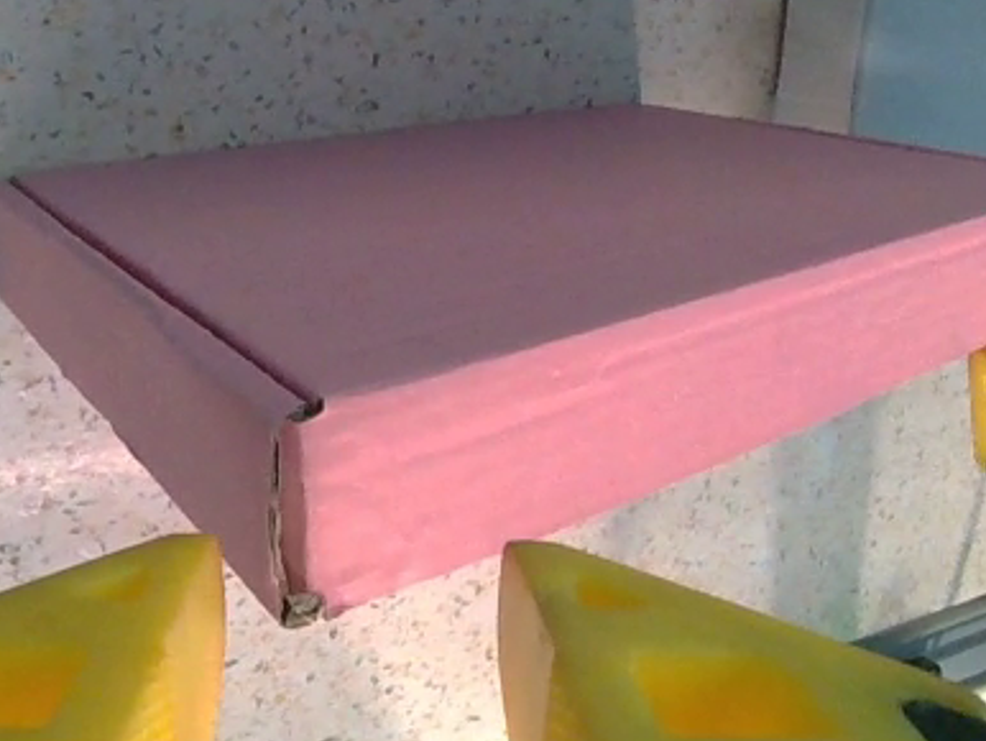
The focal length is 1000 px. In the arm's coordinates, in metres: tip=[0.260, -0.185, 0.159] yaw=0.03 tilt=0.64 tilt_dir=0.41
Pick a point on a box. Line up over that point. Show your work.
Box: pixel (402, 353)
Going straight down, the gripper lands at: (229, 477)
Error right in the image ~ 0.021 m
Error up in the image ~ 0.012 m
Image right, in the arm's axes = (cos(yaw), sin(yaw)) = (cos(0.03), sin(0.03)) = (1.000, 0.030)
Image up, in the arm's axes = (-sin(yaw), cos(yaw)) = (-0.030, 1.000)
Move = error right * image right + error up * image up = 0.021 * (1.000, 0.030) + 0.012 * (-0.030, 1.000) = (0.021, 0.013) m
New position = tip + move = (0.260, -0.185) + (0.021, 0.013) = (0.281, -0.172) m
Length of the move = sqrt(0.021**2 + 0.013**2) = 0.025 m
Lined up before the move (within 0.02 m)? 0.025 >= 0.02, so no
